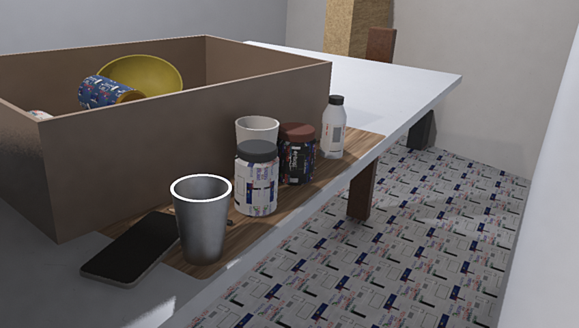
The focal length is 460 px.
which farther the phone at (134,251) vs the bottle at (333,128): The bottle
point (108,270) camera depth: 553 mm
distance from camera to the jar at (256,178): 669 mm
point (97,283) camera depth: 544 mm
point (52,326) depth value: 478 mm
